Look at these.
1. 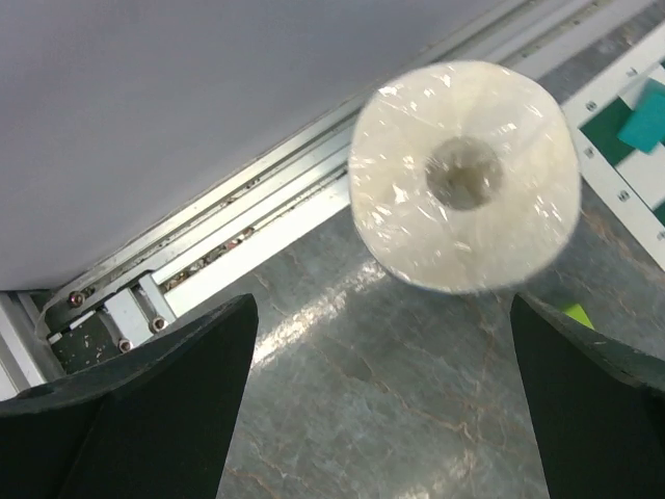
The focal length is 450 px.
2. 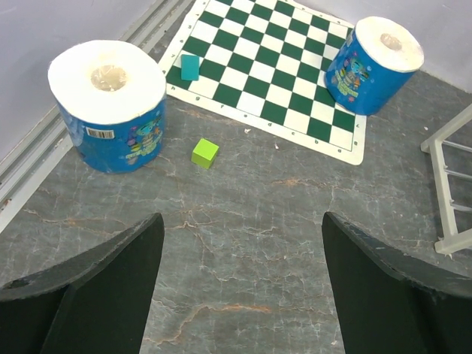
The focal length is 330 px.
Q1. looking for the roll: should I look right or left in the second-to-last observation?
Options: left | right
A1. right

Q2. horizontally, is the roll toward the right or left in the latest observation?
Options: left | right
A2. left

